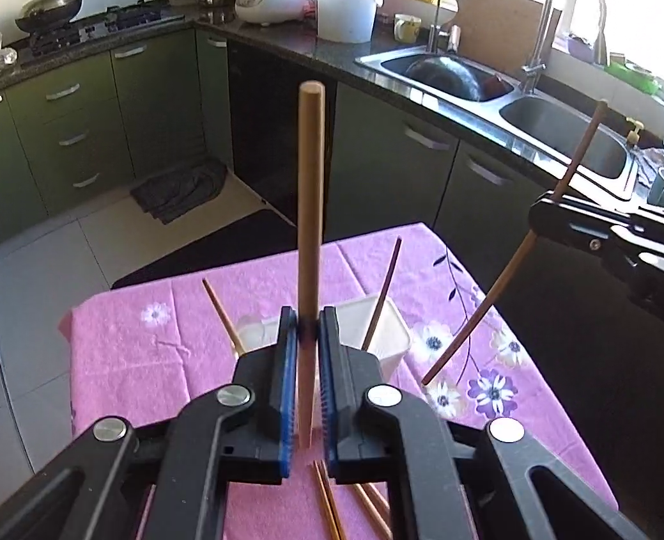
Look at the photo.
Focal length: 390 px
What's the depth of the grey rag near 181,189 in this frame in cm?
179.3 cm
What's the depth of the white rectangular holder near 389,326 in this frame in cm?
34.8 cm
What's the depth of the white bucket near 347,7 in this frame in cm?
105.2 cm
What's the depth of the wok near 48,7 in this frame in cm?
98.8 cm
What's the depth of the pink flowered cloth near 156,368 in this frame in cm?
44.7 cm
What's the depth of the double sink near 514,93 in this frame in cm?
97.3 cm
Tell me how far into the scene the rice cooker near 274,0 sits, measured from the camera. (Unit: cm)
117.1 cm
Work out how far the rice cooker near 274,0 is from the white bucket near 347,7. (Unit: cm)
32.1 cm
